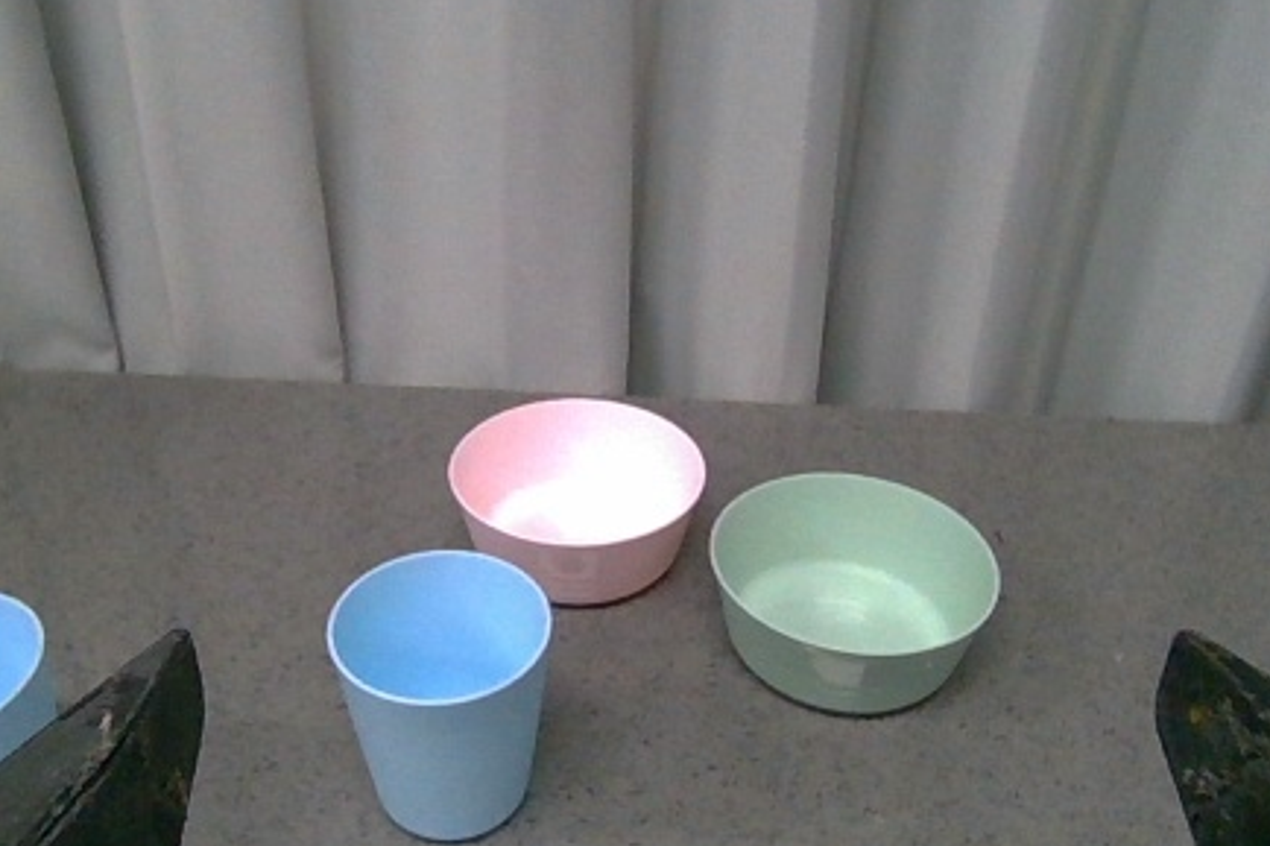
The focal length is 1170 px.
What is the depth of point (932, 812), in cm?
43.4
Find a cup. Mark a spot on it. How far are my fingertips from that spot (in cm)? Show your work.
Where the fingertips would meet: at (652, 662), depth: about 10.0 cm
Cup: at (437, 636), depth: about 44.8 cm
Forward = object depth - fingertip depth = 44.8 - 10.0 = 34.8 cm
Right of the fingertips: about -5.5 cm
Down from the fingertips: about 6.8 cm
Total distance = sqrt(forward^2 + right^2 + down^2) = sqrt(34.8^2 + (-5.5)^2 + 6.8^2) = 35.9 cm
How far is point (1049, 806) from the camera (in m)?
0.435
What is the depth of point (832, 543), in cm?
54.7
